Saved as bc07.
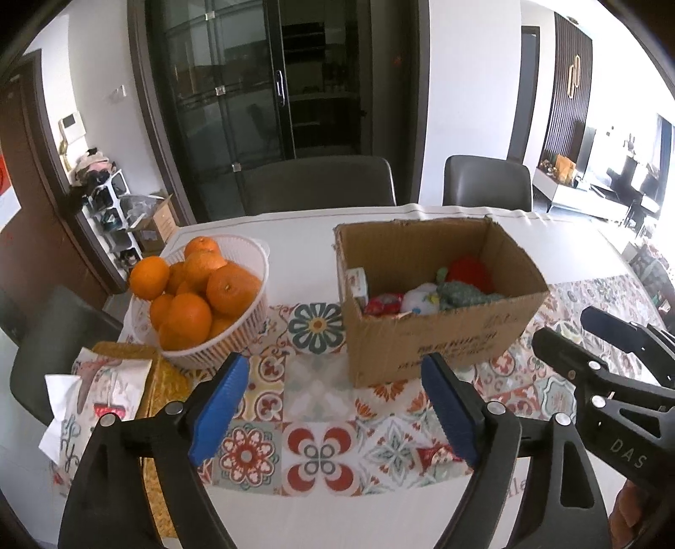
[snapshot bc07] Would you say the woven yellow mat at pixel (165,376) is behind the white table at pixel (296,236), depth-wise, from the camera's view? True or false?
False

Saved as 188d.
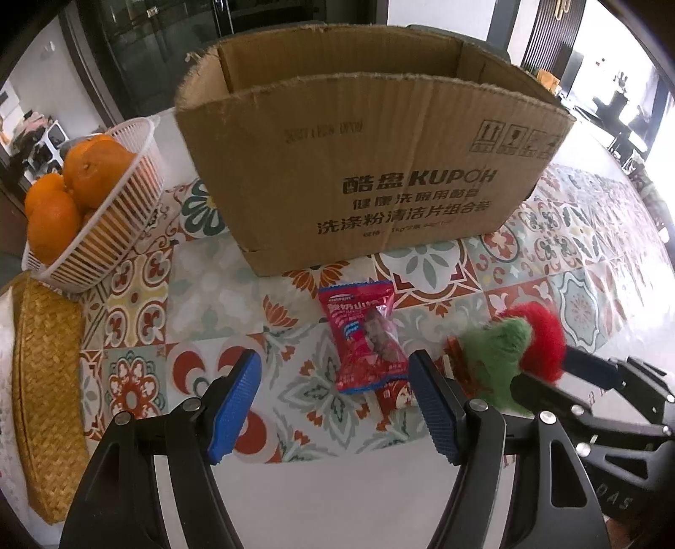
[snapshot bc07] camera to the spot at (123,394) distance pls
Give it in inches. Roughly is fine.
7 in

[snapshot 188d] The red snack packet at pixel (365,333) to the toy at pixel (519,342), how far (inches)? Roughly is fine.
4 in

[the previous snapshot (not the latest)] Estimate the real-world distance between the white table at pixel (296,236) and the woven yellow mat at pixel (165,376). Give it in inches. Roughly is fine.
15 in

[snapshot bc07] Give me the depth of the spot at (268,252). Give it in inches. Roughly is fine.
20 in

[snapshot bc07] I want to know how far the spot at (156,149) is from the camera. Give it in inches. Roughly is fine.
43 in

